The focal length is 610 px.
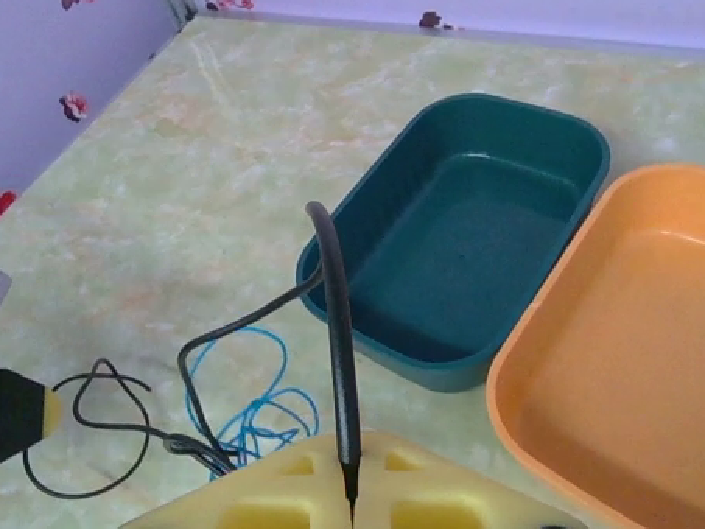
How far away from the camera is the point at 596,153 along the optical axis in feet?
1.491

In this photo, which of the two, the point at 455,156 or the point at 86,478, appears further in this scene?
the point at 455,156

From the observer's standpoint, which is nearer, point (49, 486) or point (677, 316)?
point (677, 316)

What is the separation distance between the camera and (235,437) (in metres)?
0.455

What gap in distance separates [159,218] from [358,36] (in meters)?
0.324

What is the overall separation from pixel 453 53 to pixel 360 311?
33.4 centimetres

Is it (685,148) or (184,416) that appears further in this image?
(685,148)

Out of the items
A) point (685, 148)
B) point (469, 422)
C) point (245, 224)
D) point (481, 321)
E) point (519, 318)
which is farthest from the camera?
point (245, 224)

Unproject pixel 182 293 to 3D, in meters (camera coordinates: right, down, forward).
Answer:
(-0.154, 0.026, 0.549)

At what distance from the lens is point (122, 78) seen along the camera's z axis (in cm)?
85.5

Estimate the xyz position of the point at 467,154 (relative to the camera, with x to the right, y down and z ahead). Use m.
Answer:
(0.104, -0.100, 0.548)

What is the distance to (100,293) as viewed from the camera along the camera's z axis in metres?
0.573

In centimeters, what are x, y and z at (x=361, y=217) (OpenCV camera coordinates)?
(0.7, -3.9, 49.2)

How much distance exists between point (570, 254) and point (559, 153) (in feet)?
0.424

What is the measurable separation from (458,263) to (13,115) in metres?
0.596

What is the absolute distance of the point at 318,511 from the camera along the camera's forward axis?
7.1 centimetres

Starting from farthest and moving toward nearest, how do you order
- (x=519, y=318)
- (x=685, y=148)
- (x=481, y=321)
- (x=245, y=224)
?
(x=245, y=224) → (x=685, y=148) → (x=481, y=321) → (x=519, y=318)

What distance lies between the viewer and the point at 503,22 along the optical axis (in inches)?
26.45

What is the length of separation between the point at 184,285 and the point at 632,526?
1.305ft

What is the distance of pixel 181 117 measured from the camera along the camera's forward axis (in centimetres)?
70.8

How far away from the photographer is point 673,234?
0.454 meters

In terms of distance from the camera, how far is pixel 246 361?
1.609 ft

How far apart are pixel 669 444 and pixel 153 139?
1.938 ft
